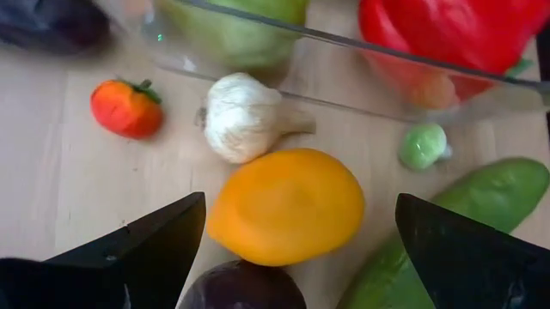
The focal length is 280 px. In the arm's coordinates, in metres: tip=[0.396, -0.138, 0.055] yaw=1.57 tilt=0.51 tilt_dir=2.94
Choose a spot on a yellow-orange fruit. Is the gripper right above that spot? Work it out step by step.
Yellow-orange fruit: at (288, 206)
Going straight down, the gripper lands at: (299, 205)
Gap right in the image ≈ -0.004 m
Gap up in the image ≈ 0.000 m
Image right, in the arm's axes = (cos(yaw), sin(yaw)) = (cos(1.57), sin(1.57)) = (0.001, 1.000)
Image up, in the arm's axes = (-sin(yaw), cos(yaw)) = (-1.000, 0.001)
Move = gap right × image right + gap up × image up = -0.004 × (0.001, 1.000) + 0.000 × (-1.000, 0.001) = (0.000, -0.004) m
Target = tip + move = (0.396, -0.138) + (0.000, -0.004) = (0.396, -0.142) m
Length of the move = √(0.000² + (-0.004)²) = 0.004 m
Lined up (within 0.02 m)? 0.004 < 0.02, so yes
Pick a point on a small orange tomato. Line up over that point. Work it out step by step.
Small orange tomato: at (127, 106)
Going straight down, the gripper lands at: (299, 205)
Gap right in the image ≈ -0.082 m
Gap up in the image ≈ 0.049 m
Image right, in the arm's axes = (cos(yaw), sin(yaw)) = (cos(1.57), sin(1.57)) = (0.001, 1.000)
Image up, in the arm's axes = (-sin(yaw), cos(yaw)) = (-1.000, 0.001)
Move = gap right × image right + gap up × image up = -0.082 × (0.001, 1.000) + 0.049 × (-1.000, 0.001) = (-0.049, -0.082) m
Target = tip + move = (0.396, -0.138) + (-0.049, -0.082) = (0.347, -0.220) m
Length of the move = √((-0.049)² + (-0.082)²) = 0.096 m
Already lined up (within 0.02 m)? 0.096 ≥ 0.02, so no
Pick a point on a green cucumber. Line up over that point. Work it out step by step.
Green cucumber: at (493, 196)
Going straight down, the gripper lands at: (299, 205)
Gap right in the image ≈ 0.107 m
Gap up in the image ≈ 0.004 m
Image right, in the arm's axes = (cos(yaw), sin(yaw)) = (cos(1.57), sin(1.57)) = (0.001, 1.000)
Image up, in the arm's axes = (-sin(yaw), cos(yaw)) = (-1.000, 0.001)
Move = gap right × image right + gap up × image up = 0.107 × (0.001, 1.000) + 0.004 × (-1.000, 0.001) = (-0.004, 0.107) m
Target = tip + move = (0.396, -0.138) + (-0.004, 0.107) = (0.392, -0.031) m
Length of the move = √((-0.004)² + 0.107²) = 0.107 m
Already lined up (within 0.02 m)? 0.107 ≥ 0.02, so no
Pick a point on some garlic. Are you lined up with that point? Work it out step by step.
Garlic: at (245, 116)
Going straight down, the gripper lands at: (299, 205)
Gap right in the image ≈ -0.023 m
Gap up in the image ≈ 0.041 m
Image right, in the arm's axes = (cos(yaw), sin(yaw)) = (cos(1.57), sin(1.57)) = (0.001, 1.000)
Image up, in the arm's axes = (-sin(yaw), cos(yaw)) = (-1.000, 0.001)
Move = gap right × image right + gap up × image up = -0.023 × (0.001, 1.000) + 0.041 × (-1.000, 0.001) = (-0.041, -0.023) m
Target = tip + move = (0.396, -0.138) + (-0.041, -0.023) = (0.355, -0.161) m
Length of the move = √((-0.041)² + (-0.023)²) = 0.047 m
Lined up (within 0.02 m)? 0.047 ≥ 0.02, so no
